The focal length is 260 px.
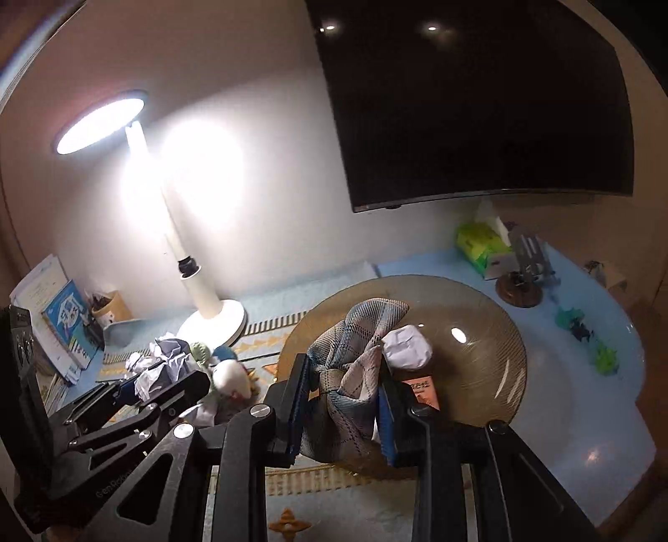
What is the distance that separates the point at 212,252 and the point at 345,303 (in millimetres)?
303

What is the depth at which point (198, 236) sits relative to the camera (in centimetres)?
44.5

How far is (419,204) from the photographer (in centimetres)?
46.3

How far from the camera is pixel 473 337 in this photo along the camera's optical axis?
280mm

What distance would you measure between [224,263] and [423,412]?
494mm

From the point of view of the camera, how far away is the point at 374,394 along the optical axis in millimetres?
101

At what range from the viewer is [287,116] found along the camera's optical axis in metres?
0.344

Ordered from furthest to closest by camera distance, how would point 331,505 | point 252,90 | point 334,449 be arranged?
point 252,90 → point 331,505 → point 334,449

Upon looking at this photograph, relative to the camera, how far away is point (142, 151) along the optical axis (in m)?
0.273

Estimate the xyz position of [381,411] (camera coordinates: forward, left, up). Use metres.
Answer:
(0.090, -0.017, -0.044)

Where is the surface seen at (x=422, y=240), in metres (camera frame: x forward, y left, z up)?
(0.508, -0.179, 0.114)

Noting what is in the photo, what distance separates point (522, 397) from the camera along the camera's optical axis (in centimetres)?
16.8

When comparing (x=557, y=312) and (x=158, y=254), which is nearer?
(x=557, y=312)

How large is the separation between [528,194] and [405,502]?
2.066 ft

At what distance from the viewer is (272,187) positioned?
1.366 ft

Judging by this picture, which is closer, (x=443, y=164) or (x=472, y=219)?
(x=443, y=164)

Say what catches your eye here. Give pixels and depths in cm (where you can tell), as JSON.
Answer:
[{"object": "checked cloth", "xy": [355, 355]}, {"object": "plate", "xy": [492, 375], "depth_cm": 23.2}, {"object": "metal stand", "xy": [527, 258], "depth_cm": 32.7}, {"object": "orange packet", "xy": [423, 390], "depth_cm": 25.6}, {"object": "cup", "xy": [108, 309]}, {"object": "paper ball", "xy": [407, 347], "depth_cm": 28.3}]

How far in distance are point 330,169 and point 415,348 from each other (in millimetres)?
324
